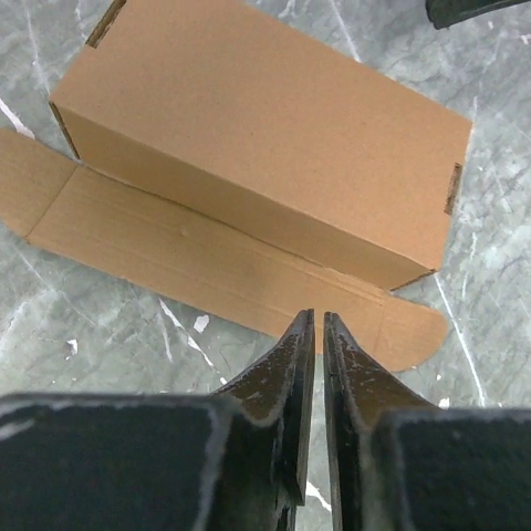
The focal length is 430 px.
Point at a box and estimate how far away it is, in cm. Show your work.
Position in the image: (197, 102)
Endpoints: (82, 50), (450, 205)
Apparent size = √((450 − 82)² + (205 − 50)²) = 399 px
Physical size ≈ 17.8 cm
Depth = focal length × physical size ÷ apparent size = 430 × 17.8 ÷ 399 = 19.2 cm
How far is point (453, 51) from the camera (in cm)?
31.5
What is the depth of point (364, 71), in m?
0.220
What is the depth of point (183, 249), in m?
0.218
